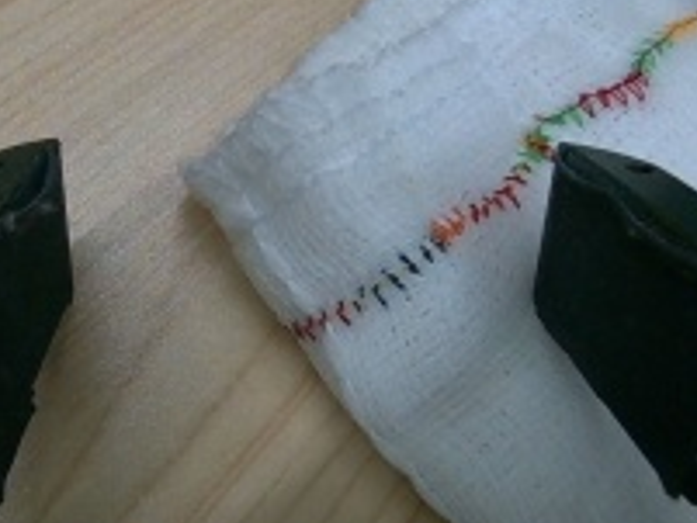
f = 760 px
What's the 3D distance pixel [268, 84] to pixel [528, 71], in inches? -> about 1.6 inches
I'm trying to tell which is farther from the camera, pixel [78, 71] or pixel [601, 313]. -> pixel [78, 71]
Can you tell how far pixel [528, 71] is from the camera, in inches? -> about 4.5 inches
